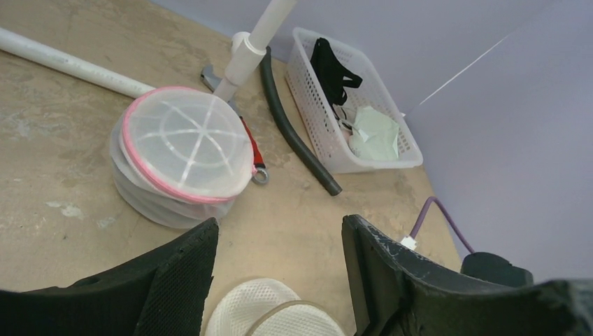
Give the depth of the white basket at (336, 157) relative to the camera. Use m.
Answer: Close to 0.561 meters.
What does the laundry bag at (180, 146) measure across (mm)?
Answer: It measures about 148 millimeters.
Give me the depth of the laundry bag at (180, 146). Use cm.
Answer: I'd estimate 32.1 centimeters.
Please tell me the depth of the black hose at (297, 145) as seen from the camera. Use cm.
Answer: Depth: 58.6 centimeters.
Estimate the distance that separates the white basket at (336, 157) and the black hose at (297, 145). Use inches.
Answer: The distance is about 3.2 inches.
